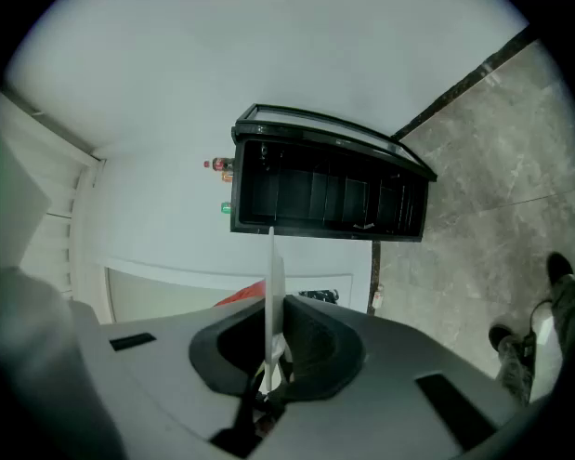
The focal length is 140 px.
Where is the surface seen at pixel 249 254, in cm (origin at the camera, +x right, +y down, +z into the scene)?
(-23.5, 15.0, 84.7)

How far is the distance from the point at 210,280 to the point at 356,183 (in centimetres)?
114.2

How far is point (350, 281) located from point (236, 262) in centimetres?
82.6

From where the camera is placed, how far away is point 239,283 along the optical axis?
0.84 meters

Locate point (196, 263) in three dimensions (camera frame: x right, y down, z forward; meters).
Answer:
(-0.579, 0.216, 0.794)

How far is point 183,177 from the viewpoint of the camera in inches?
29.03

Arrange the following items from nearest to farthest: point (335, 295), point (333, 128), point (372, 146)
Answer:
1. point (372, 146)
2. point (333, 128)
3. point (335, 295)

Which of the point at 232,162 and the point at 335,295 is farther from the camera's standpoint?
the point at 335,295

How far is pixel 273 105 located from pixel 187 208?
0.78 metres

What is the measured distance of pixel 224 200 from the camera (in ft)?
2.61

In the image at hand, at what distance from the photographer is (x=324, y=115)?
0.64 metres

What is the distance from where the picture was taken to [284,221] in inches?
25.01

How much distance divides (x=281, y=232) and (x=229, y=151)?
0.63 metres

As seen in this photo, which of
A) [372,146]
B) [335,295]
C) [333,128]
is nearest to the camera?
[372,146]

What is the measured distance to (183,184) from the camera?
2.437 ft

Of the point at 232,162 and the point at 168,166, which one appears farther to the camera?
the point at 168,166

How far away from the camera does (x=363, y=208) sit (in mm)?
886

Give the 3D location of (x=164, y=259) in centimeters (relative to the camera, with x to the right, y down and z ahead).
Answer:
(-81.7, 20.3, 75.3)

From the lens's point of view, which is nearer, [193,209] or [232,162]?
[232,162]

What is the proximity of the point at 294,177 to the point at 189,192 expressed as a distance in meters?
0.66

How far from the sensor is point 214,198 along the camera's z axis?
78.6cm

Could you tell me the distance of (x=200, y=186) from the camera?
763 millimetres

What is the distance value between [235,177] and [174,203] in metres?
0.60
